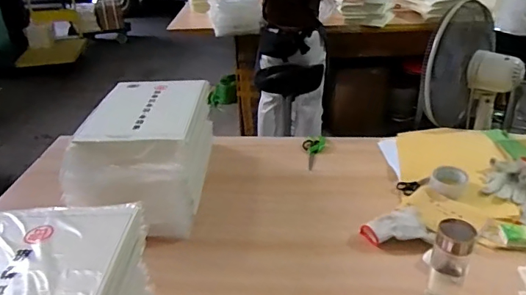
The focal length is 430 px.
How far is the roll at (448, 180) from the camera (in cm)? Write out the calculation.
Opposite edges: (432, 172), (465, 189)
Physical span parallel to the image plane: about 9.8 cm
Apparent span = sqrt((465 - 432)^2 + (189 - 172)^2) = 37 px
Depth = focal length * physical span / apparent span = 430 * 9.8 / 37 = 113.9 cm
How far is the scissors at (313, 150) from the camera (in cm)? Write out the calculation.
Opposite edges: (326, 139), (308, 169)
Physical span parallel to the image plane: about 10.9 cm
Apparent span = sqrt((326 - 308)^2 + (169 - 139)^2) = 35 px
Depth = focal length * physical span / apparent span = 430 * 10.9 / 35 = 133.9 cm
